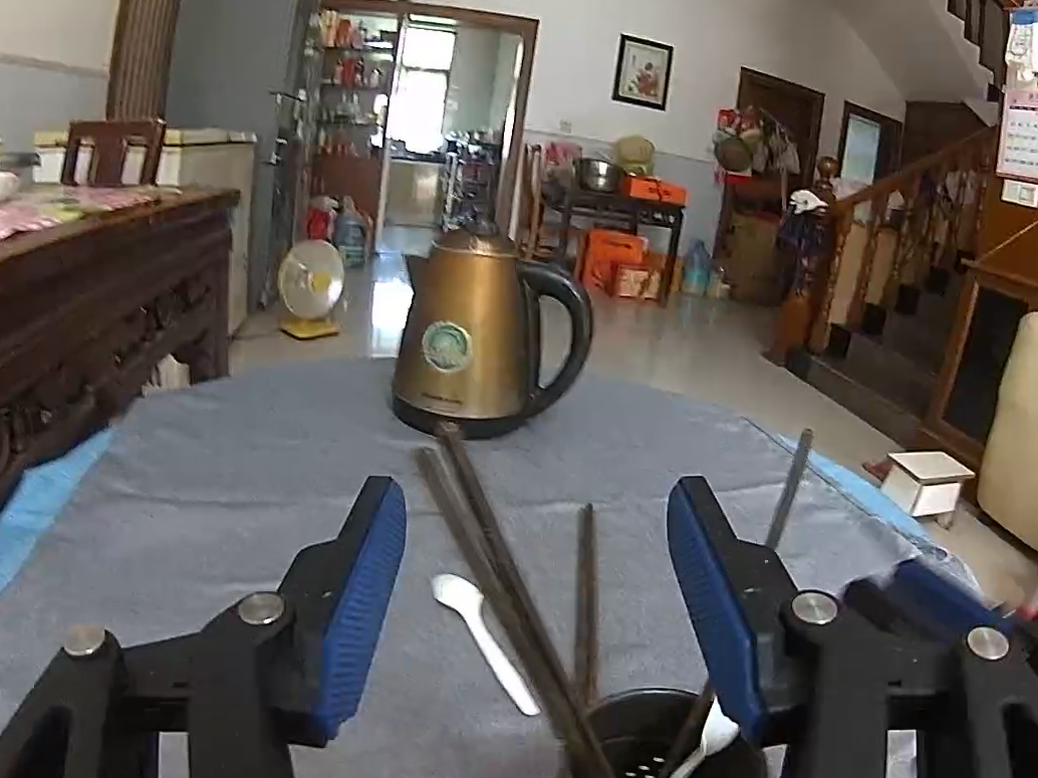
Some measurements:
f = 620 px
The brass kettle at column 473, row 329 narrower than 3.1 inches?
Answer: nope
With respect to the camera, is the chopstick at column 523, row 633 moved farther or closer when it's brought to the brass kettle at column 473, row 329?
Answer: farther
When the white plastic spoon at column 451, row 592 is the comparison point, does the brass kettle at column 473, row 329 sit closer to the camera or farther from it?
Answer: farther
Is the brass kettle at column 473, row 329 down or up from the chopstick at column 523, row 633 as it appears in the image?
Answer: up
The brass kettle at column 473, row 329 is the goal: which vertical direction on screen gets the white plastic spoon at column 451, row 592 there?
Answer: up
